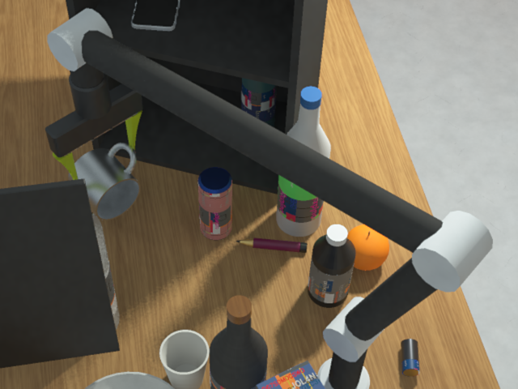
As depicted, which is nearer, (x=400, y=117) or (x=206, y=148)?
(x=206, y=148)

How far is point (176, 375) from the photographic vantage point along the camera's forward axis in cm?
125.0

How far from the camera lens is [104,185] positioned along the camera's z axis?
138.6 cm

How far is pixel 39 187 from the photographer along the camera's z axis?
958mm

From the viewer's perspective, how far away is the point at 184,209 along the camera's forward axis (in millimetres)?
1519

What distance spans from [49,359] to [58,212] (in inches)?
13.30

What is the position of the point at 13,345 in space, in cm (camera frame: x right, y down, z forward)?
(-33.0, 20.3, 120.3)

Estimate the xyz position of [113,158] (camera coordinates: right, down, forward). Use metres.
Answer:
(-0.232, -0.058, 1.432)

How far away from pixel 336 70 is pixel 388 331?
571 mm

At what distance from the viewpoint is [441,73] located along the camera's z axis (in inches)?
103.94

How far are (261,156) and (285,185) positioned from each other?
15.05 inches

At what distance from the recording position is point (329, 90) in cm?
169.8

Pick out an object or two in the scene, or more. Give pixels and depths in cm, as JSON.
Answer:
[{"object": "can", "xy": [215, 203], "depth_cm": 139.6}, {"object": "cup", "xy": [184, 358], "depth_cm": 133.0}]

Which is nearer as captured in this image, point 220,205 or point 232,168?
point 220,205

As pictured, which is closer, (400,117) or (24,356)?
(24,356)

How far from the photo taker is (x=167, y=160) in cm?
156.8

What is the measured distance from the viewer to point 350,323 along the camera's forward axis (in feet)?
3.734

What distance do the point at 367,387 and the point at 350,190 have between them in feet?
1.425
